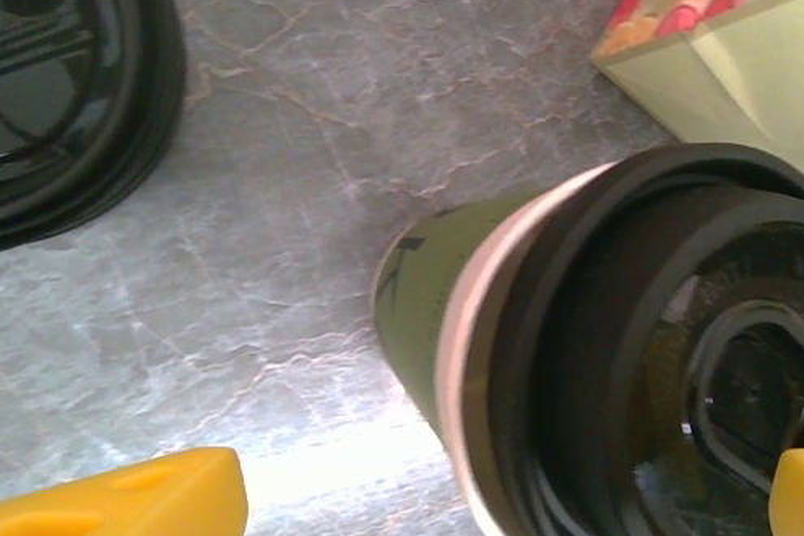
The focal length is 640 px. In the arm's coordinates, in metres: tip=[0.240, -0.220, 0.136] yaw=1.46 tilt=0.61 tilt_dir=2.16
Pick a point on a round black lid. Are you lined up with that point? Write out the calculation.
Round black lid: pixel (695, 330)
Where the gripper would land if lowered vertically: (478, 454)
Error right in the image ≈ 0.035 m
Error up in the image ≈ 0.018 m
Image right, in the arm's axes = (cos(yaw), sin(yaw)) = (cos(1.46), sin(1.46)) = (0.111, 0.994)
Image up, in the arm's axes = (-sin(yaw), cos(yaw)) = (-0.994, 0.111)
Move = error right × image right + error up × image up = 0.035 × (0.111, 0.994) + 0.018 × (-0.994, 0.111) = (-0.014, 0.037) m
Target = tip + move = (0.240, -0.220) + (-0.014, 0.037) = (0.226, -0.183) m
Distance to move = √((-0.014)² + 0.037²) = 0.040 m
Lined up (within 0.02 m)? 0.040 ≥ 0.02, so no
